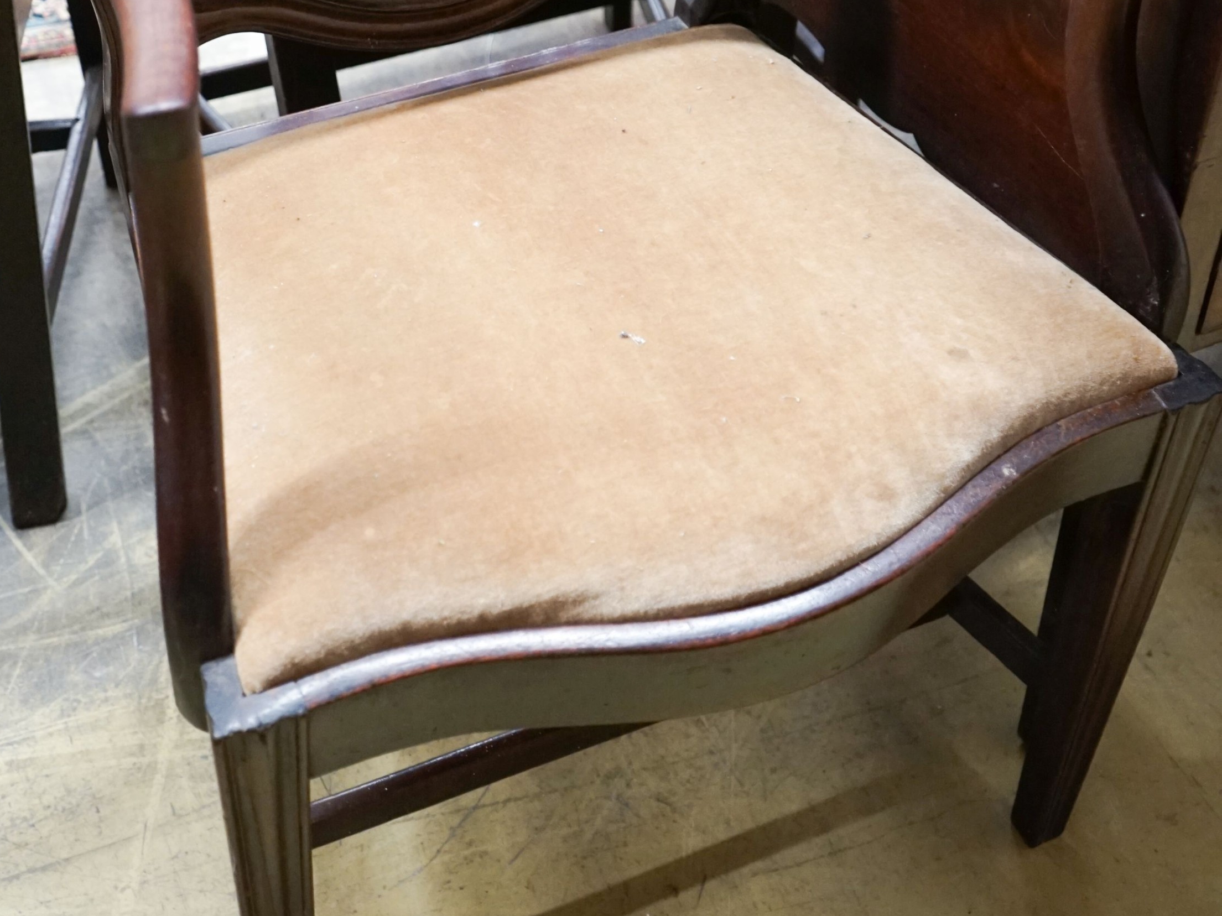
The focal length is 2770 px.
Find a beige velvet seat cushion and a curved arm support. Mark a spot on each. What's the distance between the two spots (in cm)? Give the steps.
Beige velvet seat cushion: at (609, 348), depth ≈ 144.7 cm
Curved arm support: at (145, 160), depth ≈ 121.2 cm
Offset across the image ≈ 23.5 cm
Depth offset = 144.7 - 121.2 = 23.5 cm
Straight-line distance = √(offset across the image² + depth offset²) = √(23.5² + 23.5²) = 33.2 cm
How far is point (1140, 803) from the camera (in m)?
1.728
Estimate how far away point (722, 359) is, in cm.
144.0
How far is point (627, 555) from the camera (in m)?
1.358
